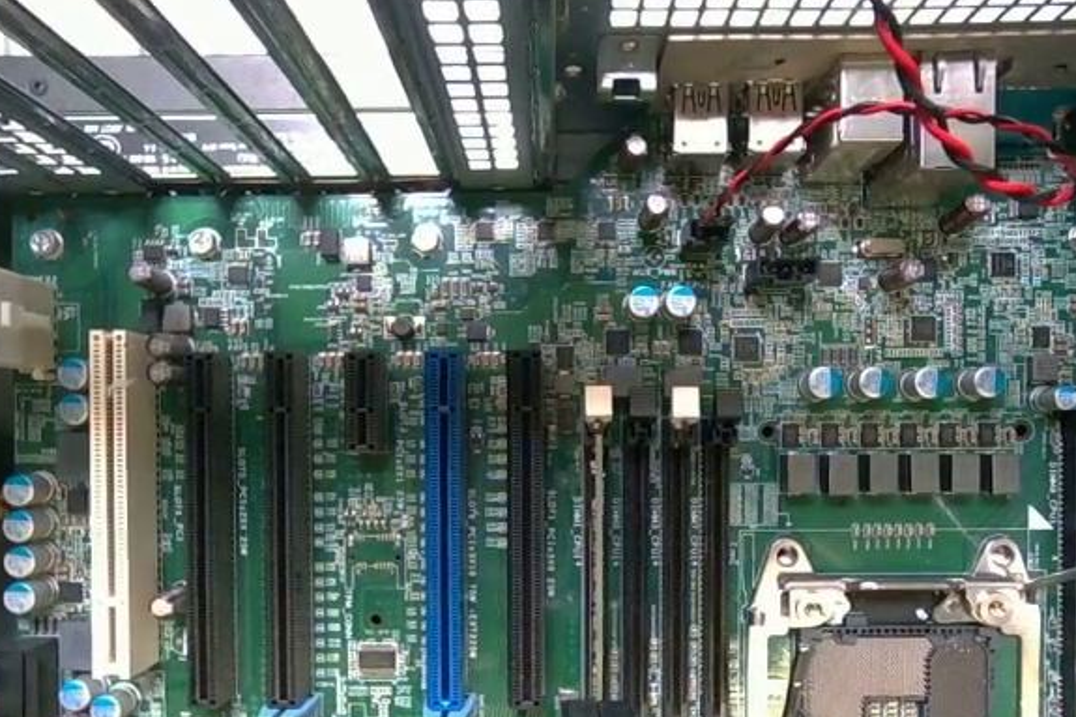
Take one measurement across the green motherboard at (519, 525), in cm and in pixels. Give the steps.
Real size ≈ 26.2 cm
Opposite edges: (61, 533), (1062, 517)
Size in the image = √((1062 - 61)² + (533 - 517)²) = 1001 px
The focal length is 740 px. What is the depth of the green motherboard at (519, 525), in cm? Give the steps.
Depth = focal length · real size / size in the image = 740 · 26.2 / 1001 = 19.4 cm
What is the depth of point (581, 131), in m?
0.19
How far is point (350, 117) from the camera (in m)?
0.15
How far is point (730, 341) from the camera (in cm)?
19.1
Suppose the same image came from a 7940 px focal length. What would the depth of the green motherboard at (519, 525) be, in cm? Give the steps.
Depth = focal length · real size / size in the image = 7940 · 26.2 / 1001 = 207.8 cm
